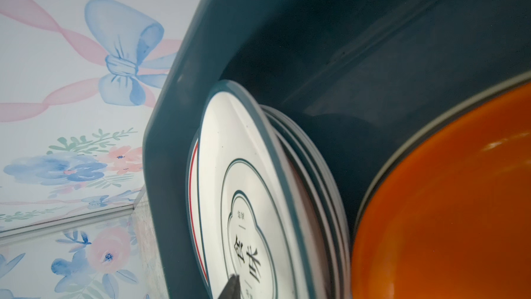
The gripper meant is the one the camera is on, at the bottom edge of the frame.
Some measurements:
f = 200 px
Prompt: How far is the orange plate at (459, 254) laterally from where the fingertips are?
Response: 0.072m to the right

